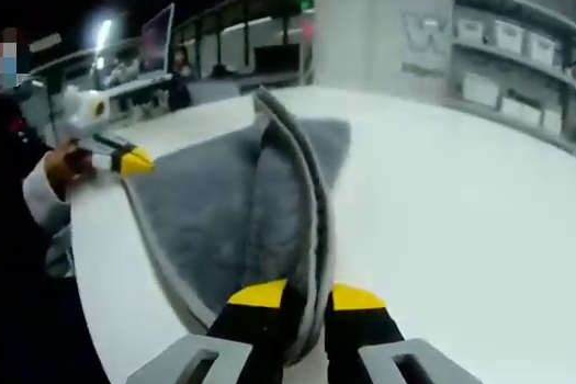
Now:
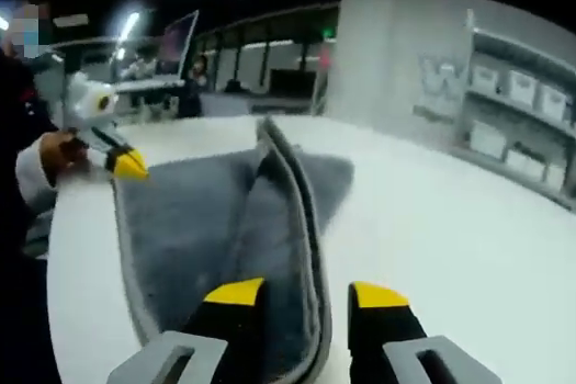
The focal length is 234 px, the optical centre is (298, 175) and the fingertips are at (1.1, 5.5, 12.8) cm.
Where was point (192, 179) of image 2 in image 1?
[197, 163]
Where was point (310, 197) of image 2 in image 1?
[314, 160]
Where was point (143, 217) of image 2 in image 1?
[159, 205]
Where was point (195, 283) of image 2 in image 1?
[222, 253]
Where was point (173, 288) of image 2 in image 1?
[201, 259]
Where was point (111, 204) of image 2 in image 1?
[125, 201]
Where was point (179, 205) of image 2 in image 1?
[189, 188]
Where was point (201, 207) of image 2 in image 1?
[212, 186]
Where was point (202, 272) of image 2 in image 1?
[226, 242]
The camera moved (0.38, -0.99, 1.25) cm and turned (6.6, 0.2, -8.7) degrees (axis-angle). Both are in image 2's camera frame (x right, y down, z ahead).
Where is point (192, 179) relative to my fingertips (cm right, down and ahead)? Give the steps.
In image 1: (197, 163)
Lens distortion: small
With the camera's turn undone = (197, 163) rotated by (-6.6, -0.2, 8.7) degrees = (197, 175)
Shift in x = 197 − 192 = 5 px, too small to triangulate
Estimated depth ≈ 30.6 cm
Right of the camera ≈ -15.0 cm
Down from the camera ≈ 0.6 cm
Offset = (right, down, depth) − fingertips = (-15.0, 0.6, 30.6) − (1.1, 5.5, 12.8) = (-16.1, -4.9, 17.8) cm
Between the fingers? no
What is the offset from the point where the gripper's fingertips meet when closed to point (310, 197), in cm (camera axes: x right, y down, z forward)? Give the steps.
In image 1: (314, 160)
Lens distortion: small
With the camera's turn undone = (314, 160) rotated by (-6.6, -0.2, 8.7) degrees = (313, 189)
Shift in y = 189 − 197 = -8 px, too small to triangulate
Estimated depth ≈ 19.2 cm
Right of the camera = (x − centre x) × depth ÷ focal length = (310 − 298) × 19.2 ÷ 234 = 1.0 cm
Down from the camera = (y − centre y) × depth ÷ focal length = (197 − 175) × 19.2 ÷ 234 = 1.8 cm
Offset = (right, down, depth) − fingertips = (1.0, 1.8, 19.2) − (1.1, 5.5, 12.8) = (-0.1, -3.7, 6.4) cm
Between the fingers? no
